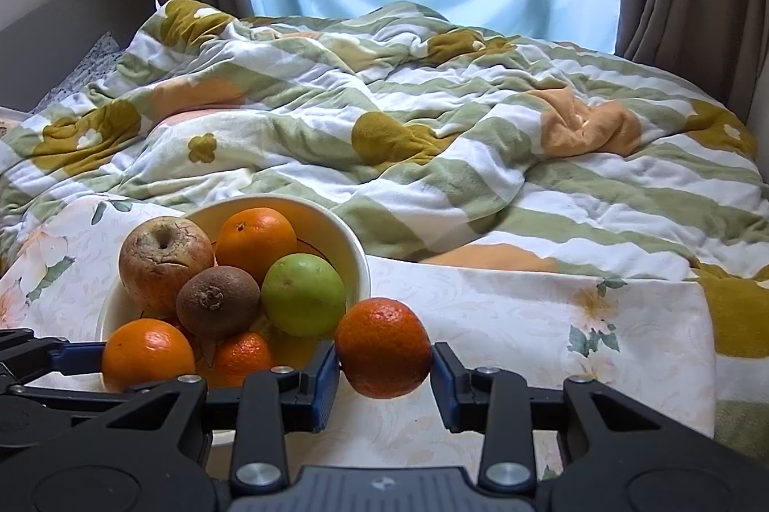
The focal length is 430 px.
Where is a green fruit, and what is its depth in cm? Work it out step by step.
Location: (304, 297)
Opposite edges: (261, 295), (345, 295)
Apparent size = 345 - 261 = 84 px
Actual size: about 4.9 cm
Depth = focal length * actual size / apparent size = 430 * 4.9 / 84 = 25.1 cm
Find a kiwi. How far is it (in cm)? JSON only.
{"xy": [219, 302], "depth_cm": 22.1}
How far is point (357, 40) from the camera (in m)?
0.93
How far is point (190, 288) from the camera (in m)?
0.23
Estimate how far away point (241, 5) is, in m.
1.27
